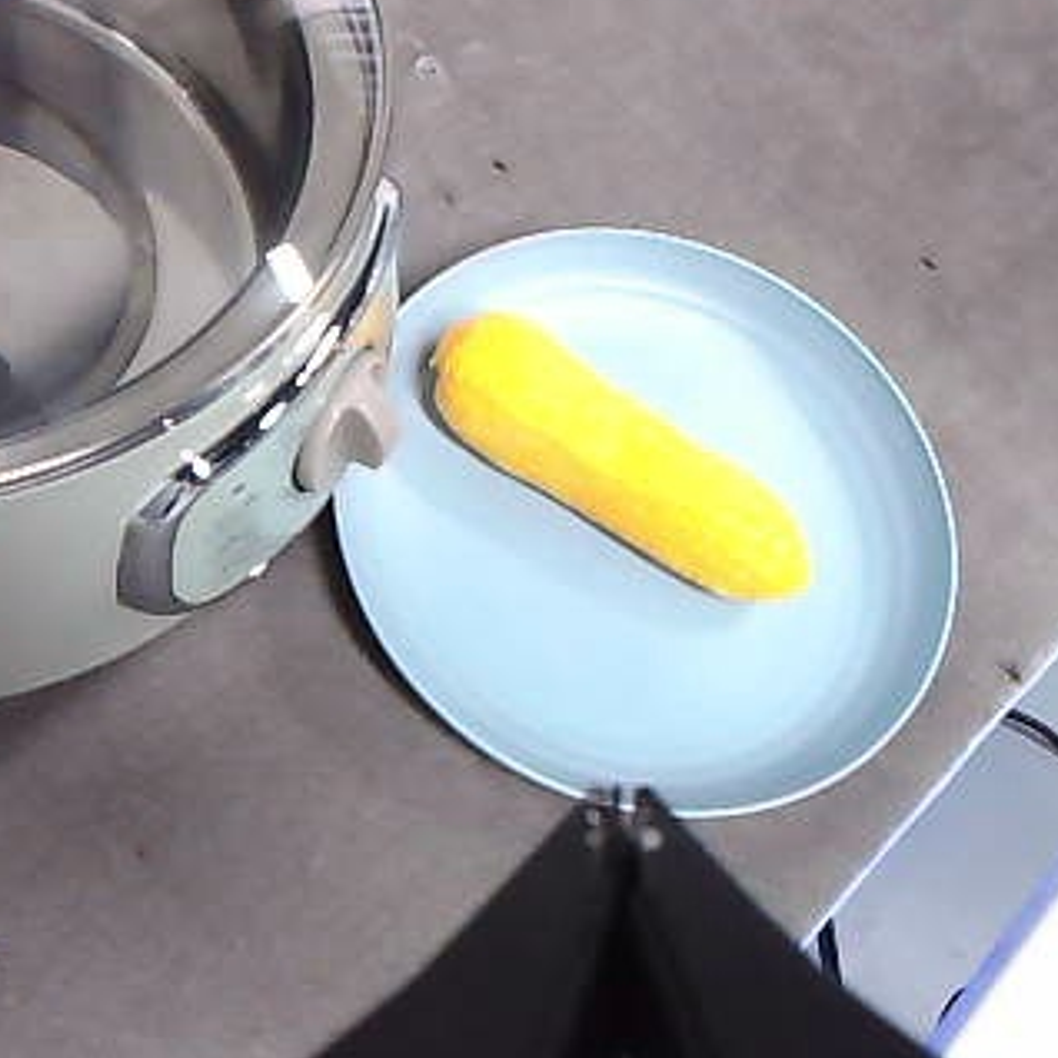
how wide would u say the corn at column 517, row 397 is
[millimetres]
About 40 mm.
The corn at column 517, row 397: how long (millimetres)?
Maybe 134 mm.
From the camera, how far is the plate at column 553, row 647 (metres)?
Looks like 0.451 m.
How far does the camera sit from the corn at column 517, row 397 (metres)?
It's 0.456 m away.
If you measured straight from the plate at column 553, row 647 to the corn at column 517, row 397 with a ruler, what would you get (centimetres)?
Straight line: 7.6 cm.
